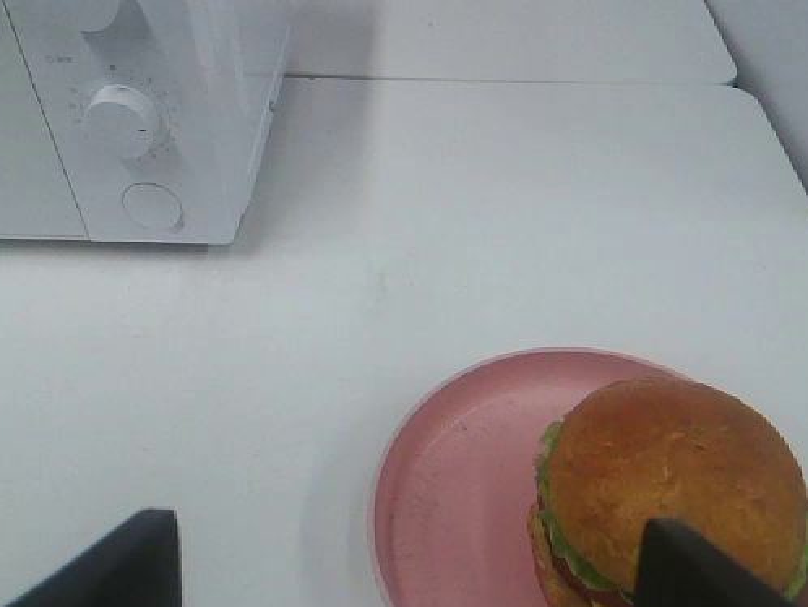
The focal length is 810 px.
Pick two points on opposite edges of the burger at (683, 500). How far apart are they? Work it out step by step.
Physical size ~ 11.1 cm
Endpoints: (534, 551), (797, 462)
Size in the image = sqrt((797 - 534)**2 + (551 - 462)**2) = 278 px
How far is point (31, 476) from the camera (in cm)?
42.1
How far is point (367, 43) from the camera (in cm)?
73.4
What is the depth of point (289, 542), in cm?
39.5
